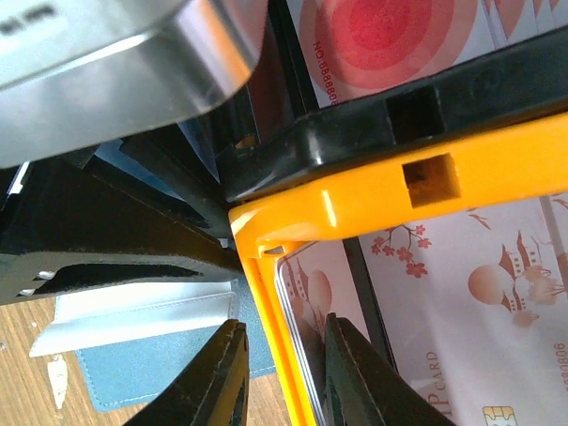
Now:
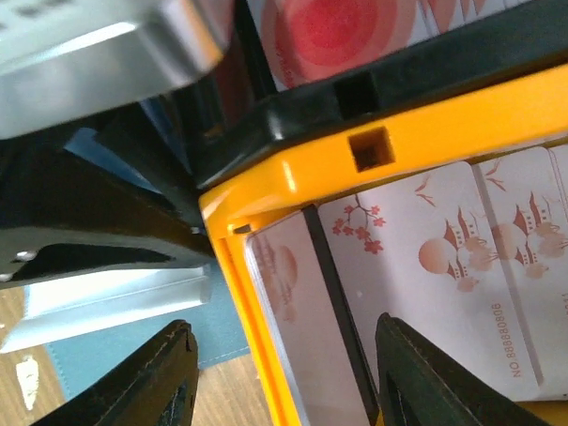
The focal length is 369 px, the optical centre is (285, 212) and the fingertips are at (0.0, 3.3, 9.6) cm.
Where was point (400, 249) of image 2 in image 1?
[447, 274]
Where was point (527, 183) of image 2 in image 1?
out of view
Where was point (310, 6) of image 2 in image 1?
out of view
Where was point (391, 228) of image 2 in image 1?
[438, 251]
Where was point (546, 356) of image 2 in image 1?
out of view
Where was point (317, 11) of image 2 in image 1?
[362, 5]
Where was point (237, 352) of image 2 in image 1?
[263, 370]
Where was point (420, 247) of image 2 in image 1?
[470, 273]
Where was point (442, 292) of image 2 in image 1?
[494, 326]
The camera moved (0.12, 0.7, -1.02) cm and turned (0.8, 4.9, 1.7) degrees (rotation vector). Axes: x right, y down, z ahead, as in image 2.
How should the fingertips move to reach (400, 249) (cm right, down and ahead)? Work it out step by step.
Match in image 1: (447, 274)
Lens distortion: small
Without the rotation = (447, 274) rotated by (-0.8, -4.9, -1.7) degrees = (413, 273)
Shift in y = 273 − 249 = 24 px
Pixels from centre = 273 − 212 = 61 px
Depth = (focal length × move down − pixels from centre × move ahead) / shift = (369 × 0.7 − 61 × (-1.02)) / 24 = (258.3 − (-62.22)) / 24 = 320.52 / 24 = 13.4 cm
Right of the camera = (x − centre x) × depth / focal length = (400 − 285) × 13.4 / 369 = 4.2 cm
Down from the camera = (y − centre y) × depth / focal length = (249 − 212) × 13.4 / 369 = 1.3 cm
From the fingertips = (right, down, depth) − fingertips = (4.2, 1.3, 13.4) − (0.0, 3.3, 9.6) = (4.2, -2.0, 3.8) cm
Between the fingers? no
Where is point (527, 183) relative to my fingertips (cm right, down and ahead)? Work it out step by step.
Match in image 1: out of view, so can't triangulate
Estimated depth ≈ 11.5 cm
Right of the camera ≈ 7.7 cm
Down from the camera ≈ -0.9 cm
From the fingertips = (right, down, depth) − fingertips = (7.7, -0.9, 11.5) − (0.0, 3.3, 9.6) = (7.7, -4.2, 1.9) cm
Between the fingers? no
